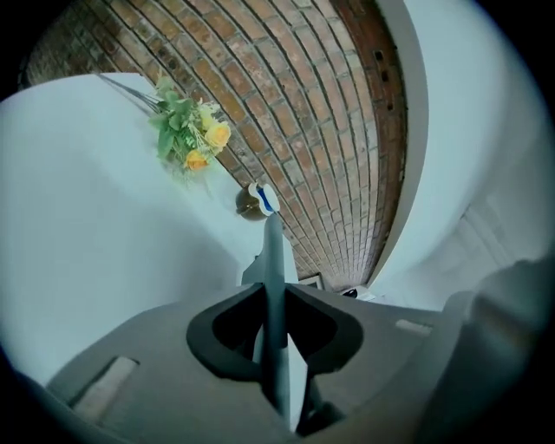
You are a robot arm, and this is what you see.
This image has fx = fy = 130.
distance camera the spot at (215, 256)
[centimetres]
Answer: Maybe 19.9 cm.
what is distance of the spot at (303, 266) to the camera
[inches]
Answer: Looks like 44.7 in.
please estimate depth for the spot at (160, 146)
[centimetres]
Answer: Around 13.2 cm.
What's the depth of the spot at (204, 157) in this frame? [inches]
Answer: 6.6 in from the camera.
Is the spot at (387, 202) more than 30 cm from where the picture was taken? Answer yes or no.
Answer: yes
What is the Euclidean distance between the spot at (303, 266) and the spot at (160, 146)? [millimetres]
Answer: They're about 1211 mm apart.
